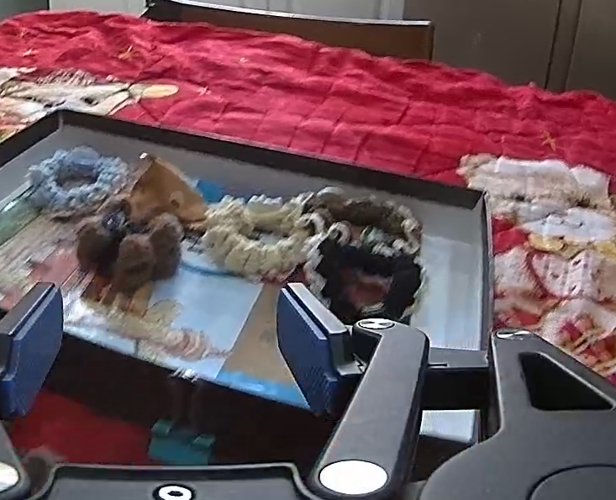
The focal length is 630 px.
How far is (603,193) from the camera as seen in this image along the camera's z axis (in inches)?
19.52

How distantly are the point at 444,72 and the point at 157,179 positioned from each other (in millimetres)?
448

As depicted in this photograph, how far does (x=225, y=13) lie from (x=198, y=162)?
0.589m

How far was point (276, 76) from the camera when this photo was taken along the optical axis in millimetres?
642

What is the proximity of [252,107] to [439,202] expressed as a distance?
24.0cm

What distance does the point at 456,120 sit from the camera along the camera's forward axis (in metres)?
0.604

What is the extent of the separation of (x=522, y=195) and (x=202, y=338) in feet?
0.971

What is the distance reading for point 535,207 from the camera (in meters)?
0.468

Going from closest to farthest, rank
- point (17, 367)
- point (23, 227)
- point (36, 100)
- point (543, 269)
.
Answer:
point (17, 367) → point (23, 227) → point (543, 269) → point (36, 100)

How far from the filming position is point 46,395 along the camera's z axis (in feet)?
0.867

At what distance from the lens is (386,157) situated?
516mm

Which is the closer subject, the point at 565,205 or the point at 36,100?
the point at 565,205

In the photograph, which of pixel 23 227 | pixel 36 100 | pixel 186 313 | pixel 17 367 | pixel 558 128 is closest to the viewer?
pixel 17 367

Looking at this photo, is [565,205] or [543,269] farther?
[565,205]

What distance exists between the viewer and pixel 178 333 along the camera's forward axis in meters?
0.309

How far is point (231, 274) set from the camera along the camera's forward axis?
357 millimetres

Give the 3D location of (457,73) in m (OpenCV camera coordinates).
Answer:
(0.183, -0.200, 0.710)

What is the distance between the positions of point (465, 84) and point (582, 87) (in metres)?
0.925

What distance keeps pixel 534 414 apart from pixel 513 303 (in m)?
0.310

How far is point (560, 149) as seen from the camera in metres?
0.565

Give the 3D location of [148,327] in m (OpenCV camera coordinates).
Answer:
(-0.079, 0.040, 0.310)

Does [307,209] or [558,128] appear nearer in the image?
[307,209]

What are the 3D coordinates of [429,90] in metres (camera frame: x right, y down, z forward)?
(0.137, -0.168, 0.661)
